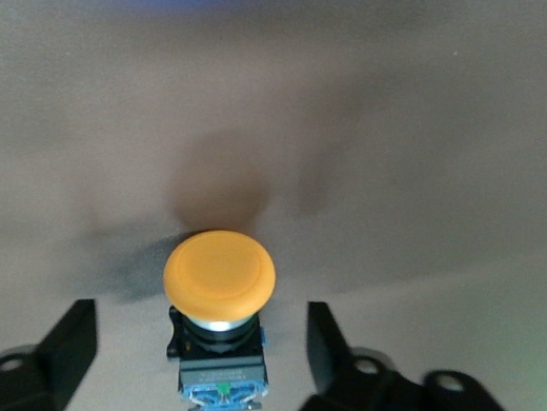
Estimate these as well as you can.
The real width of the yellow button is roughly 37mm.
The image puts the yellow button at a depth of 136mm.
